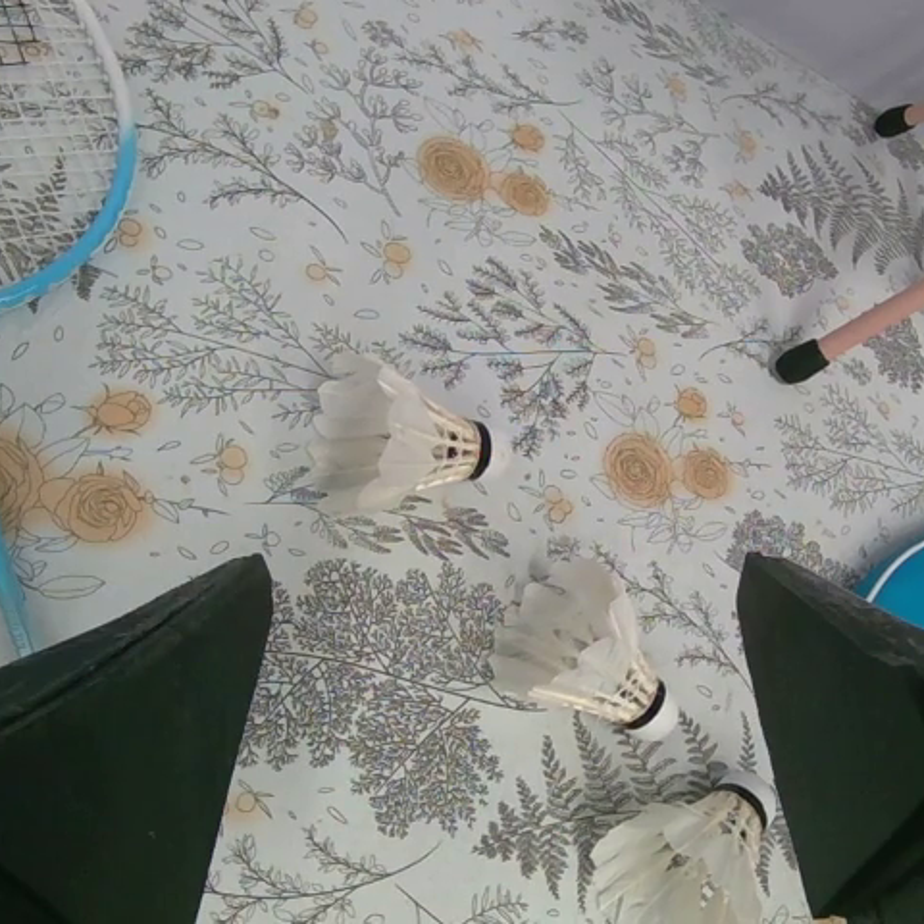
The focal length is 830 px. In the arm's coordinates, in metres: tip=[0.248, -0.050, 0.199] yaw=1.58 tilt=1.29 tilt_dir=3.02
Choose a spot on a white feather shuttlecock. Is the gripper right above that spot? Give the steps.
White feather shuttlecock: at (674, 857)
Where the gripper would land: (306, 696)
Offset right in the image: about 0.149 m
Offset up in the image: about -0.057 m
Image right, in the arm's axes = (cos(yaw), sin(yaw)) = (cos(1.58), sin(1.58)) = (-0.009, 1.000)
Image up, in the arm's axes = (-sin(yaw), cos(yaw)) = (-1.000, -0.009)
Move = offset right * image right + offset up * image up = 0.149 * (-0.009, 1.000) + (-0.057) * (-1.000, -0.009) = (0.056, 0.150) m
Target = tip + move = (0.248, -0.050) + (0.056, 0.150) = (0.304, 0.100) m
Length of the move = sqrt(0.056^2 + 0.150^2) = 0.160 m
Lined up (within 0.02 m)? 0.160 >= 0.02, so no
